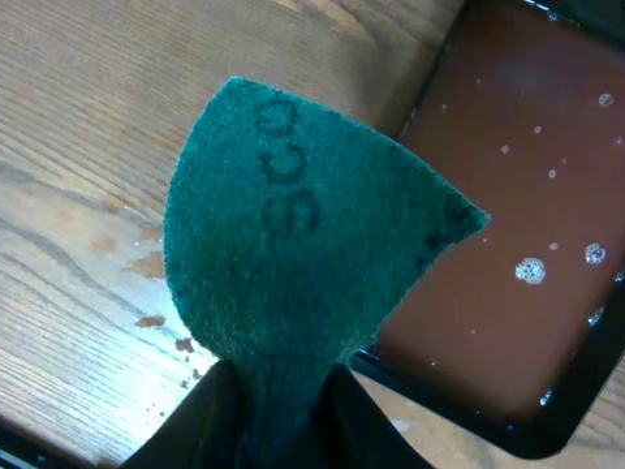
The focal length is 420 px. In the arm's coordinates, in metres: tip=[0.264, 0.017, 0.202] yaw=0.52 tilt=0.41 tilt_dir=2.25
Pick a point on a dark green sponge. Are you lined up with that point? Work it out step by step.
Dark green sponge: pixel (315, 216)
Spot straight below the gripper: (275, 384)
Gap right in the image ≈ 0.009 m
Gap up in the image ≈ 0.038 m
Image right, in the arm's axes = (cos(yaw), sin(yaw)) = (cos(0.52), sin(0.52)) = (0.868, 0.497)
Image up, in the arm's axes = (-sin(yaw), cos(yaw)) = (-0.497, 0.868)
Move = gap right × image right + gap up × image up = 0.009 × (0.868, 0.497) + 0.038 × (-0.497, 0.868) = (-0.011, 0.037) m
New position = tip + move = (0.264, 0.017) + (-0.011, 0.037) = (0.253, 0.054) m
Distance to move = √((-0.011)² + 0.037²) = 0.039 m
Lined up (within 0.02 m)? 0.039 ≥ 0.02, so no
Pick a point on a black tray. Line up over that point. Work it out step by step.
Black tray: pixel (624, 25)
Spot straight below the gripper: (275, 384)
Gap right in the image ≈ 0.202 m
Gap up in the image ≈ 0.156 m
Image right, in the arm's axes = (cos(yaw), sin(yaw)) = (cos(0.52), sin(0.52)) = (0.868, 0.497)
Image up, in the arm's axes = (-sin(yaw), cos(yaw)) = (-0.497, 0.868)
Move = gap right × image right + gap up × image up = 0.202 × (0.868, 0.497) + 0.156 × (-0.497, 0.868) = (0.098, 0.236) m
New position = tip + move = (0.264, 0.017) + (0.098, 0.236) = (0.362, 0.253) m
Distance to move = √(0.098² + 0.236²) = 0.256 m
Lined up before moving (within 0.02 m)? 0.256 ≥ 0.02, so no
